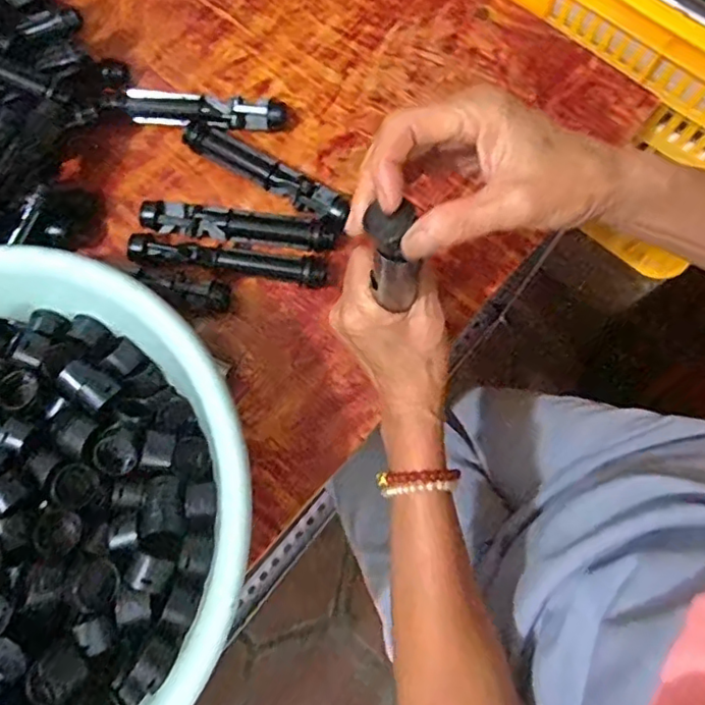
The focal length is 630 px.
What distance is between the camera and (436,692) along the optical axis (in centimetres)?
35.2

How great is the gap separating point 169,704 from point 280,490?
14.7cm

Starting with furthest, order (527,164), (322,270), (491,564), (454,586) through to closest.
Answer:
1. (491,564)
2. (322,270)
3. (454,586)
4. (527,164)

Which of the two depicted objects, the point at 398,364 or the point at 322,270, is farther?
the point at 322,270

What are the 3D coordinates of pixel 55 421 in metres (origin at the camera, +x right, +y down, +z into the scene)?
(-0.185, 0.041, 0.390)

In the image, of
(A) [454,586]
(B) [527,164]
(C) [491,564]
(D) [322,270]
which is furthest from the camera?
(C) [491,564]

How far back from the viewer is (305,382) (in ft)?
1.460

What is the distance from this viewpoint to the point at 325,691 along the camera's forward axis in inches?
39.49

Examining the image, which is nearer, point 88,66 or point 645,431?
point 88,66

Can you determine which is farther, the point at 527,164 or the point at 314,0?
the point at 314,0

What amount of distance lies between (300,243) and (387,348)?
122 millimetres

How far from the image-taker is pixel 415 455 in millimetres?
389

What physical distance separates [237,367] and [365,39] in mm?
296

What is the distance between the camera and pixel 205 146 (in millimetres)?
469

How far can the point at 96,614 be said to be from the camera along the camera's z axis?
34.3 cm

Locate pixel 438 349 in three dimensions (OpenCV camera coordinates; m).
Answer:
(0.052, -0.003, 0.387)

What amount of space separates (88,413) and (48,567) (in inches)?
3.48

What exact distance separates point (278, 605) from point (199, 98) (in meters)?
0.805

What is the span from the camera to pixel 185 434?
1.298 feet

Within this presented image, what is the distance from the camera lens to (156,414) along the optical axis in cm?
39.8

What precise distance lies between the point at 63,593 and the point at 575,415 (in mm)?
416

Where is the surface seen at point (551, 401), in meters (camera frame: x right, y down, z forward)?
(0.181, 0.042, 0.588)

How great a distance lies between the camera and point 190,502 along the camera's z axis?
0.376m
